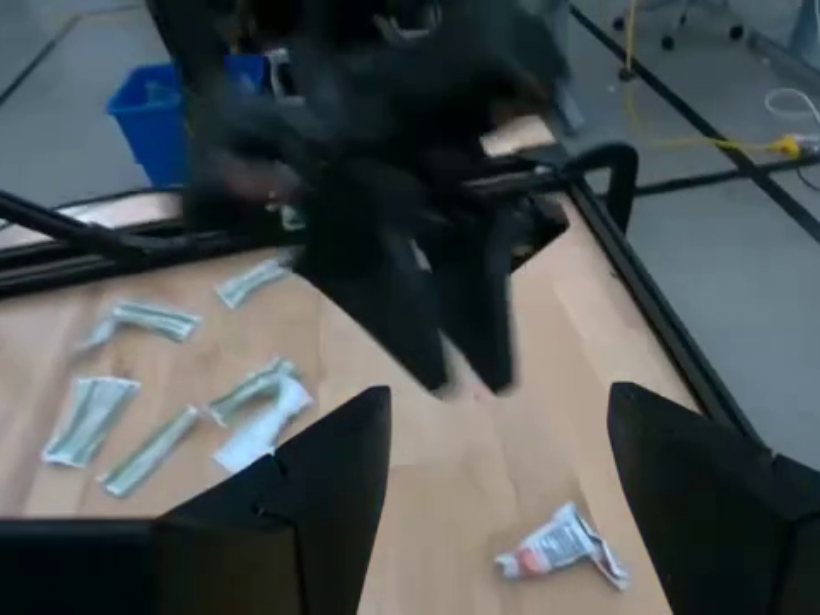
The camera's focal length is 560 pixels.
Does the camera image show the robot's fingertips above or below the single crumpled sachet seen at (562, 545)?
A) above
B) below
A) above

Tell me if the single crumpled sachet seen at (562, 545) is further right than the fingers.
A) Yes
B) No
A) Yes

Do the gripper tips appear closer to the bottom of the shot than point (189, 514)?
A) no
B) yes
A) no

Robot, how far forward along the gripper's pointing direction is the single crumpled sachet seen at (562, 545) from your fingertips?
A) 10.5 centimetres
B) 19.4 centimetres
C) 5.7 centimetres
B) 19.4 centimetres

